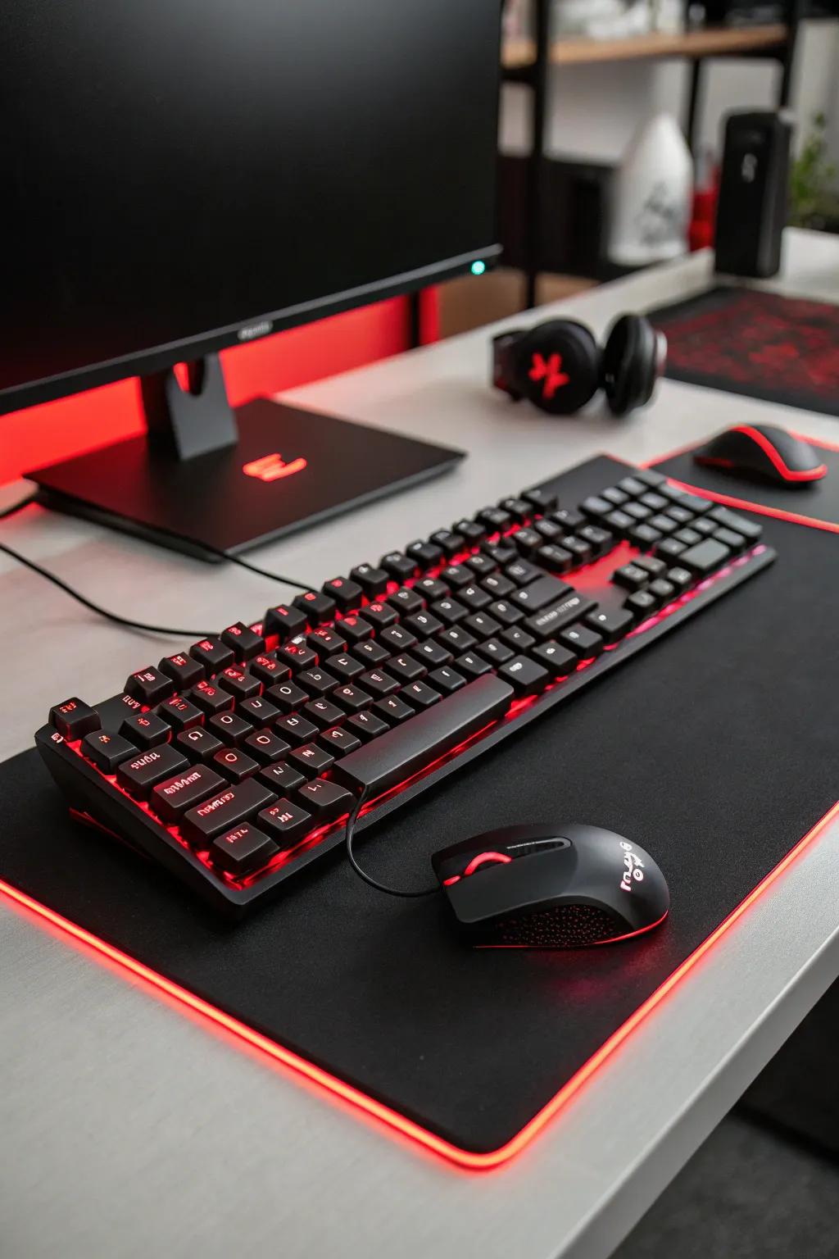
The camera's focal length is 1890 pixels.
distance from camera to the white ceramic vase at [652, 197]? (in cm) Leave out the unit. 220.2
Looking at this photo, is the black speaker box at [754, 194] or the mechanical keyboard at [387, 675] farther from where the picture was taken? black speaker box
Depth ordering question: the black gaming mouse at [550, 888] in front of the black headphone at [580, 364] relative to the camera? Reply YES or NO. YES.
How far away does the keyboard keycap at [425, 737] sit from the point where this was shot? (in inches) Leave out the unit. 41.4
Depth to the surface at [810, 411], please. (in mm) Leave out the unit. 1569
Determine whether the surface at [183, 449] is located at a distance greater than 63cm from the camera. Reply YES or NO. YES.
